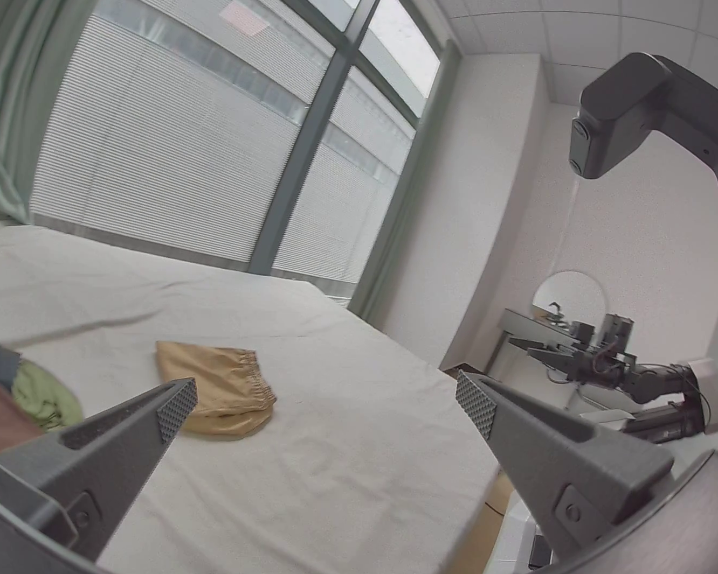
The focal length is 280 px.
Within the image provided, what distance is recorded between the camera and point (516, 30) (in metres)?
1.557

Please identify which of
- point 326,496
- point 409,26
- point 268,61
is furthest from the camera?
point 409,26

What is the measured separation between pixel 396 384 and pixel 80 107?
1.671 metres

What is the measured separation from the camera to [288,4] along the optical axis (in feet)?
3.501

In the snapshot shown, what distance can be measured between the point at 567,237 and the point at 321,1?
278.0 cm

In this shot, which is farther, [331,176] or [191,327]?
[331,176]

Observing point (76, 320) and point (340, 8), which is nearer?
point (76, 320)

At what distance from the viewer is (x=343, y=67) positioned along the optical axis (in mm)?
1432

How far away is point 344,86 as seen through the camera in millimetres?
1587

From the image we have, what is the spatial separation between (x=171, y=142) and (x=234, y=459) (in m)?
1.326

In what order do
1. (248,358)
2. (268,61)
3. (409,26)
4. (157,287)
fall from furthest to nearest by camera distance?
(409,26) > (268,61) > (157,287) > (248,358)

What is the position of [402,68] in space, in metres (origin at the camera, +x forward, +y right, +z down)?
(1.921, 0.430, -1.816)

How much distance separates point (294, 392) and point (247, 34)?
1.686 metres

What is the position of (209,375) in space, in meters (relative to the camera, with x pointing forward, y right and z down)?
(0.534, -0.308, 0.196)

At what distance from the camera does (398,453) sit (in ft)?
2.088

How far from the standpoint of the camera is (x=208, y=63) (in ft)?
3.158

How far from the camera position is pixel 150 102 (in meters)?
0.858

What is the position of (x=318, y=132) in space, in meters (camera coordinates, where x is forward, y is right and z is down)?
(1.505, -0.231, -0.931)

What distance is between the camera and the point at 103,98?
2.273 ft

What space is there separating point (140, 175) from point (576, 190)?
336.3 cm

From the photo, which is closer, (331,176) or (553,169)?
(331,176)

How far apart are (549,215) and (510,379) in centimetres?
155.6

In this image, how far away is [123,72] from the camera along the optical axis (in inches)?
27.67
